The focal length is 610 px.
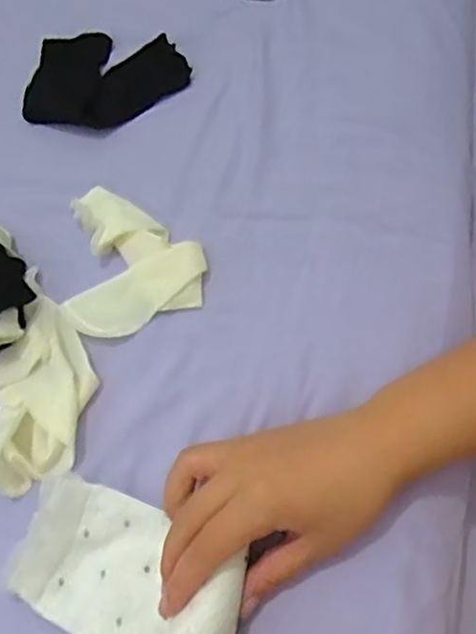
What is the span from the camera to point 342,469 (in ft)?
1.034

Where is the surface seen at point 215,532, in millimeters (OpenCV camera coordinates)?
(-10, 103, 309)

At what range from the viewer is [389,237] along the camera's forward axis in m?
0.413

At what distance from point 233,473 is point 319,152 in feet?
0.792

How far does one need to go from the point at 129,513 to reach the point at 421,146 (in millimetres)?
321

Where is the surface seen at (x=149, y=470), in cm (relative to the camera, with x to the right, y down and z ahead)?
(-5.3, 9.3, 38.9)

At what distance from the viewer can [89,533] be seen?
36.5 cm

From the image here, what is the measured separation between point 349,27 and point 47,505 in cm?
41.0

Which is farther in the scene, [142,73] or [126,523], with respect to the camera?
[142,73]

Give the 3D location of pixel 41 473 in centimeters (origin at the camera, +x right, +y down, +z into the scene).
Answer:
(-11.8, 9.3, 39.2)

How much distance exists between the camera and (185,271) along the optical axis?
0.418 meters

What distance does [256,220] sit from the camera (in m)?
0.430

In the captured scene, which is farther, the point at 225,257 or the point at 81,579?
the point at 225,257

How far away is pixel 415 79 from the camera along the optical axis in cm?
45.8

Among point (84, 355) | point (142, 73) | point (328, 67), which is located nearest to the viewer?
point (84, 355)

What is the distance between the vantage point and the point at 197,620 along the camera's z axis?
0.315 m

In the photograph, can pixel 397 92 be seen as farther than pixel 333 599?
Yes

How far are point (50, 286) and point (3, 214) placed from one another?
0.086 m

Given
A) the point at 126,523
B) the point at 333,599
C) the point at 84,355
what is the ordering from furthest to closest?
the point at 84,355, the point at 126,523, the point at 333,599

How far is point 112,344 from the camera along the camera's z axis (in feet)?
1.363

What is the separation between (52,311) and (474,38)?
0.423 metres

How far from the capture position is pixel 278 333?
403mm

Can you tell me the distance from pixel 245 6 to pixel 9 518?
457 mm
